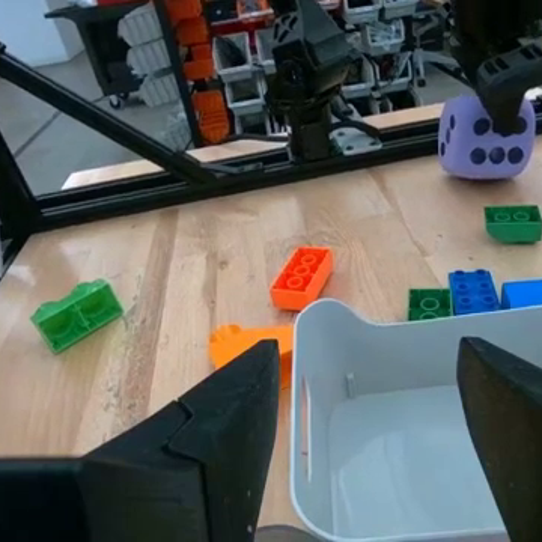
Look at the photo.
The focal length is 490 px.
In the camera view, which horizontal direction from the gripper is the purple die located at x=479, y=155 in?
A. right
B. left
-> A
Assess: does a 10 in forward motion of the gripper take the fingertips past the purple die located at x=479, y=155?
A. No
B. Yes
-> A
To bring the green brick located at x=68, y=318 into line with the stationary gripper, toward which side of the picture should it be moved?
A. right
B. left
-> A
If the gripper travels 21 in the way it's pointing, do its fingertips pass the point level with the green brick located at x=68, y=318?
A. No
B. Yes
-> B
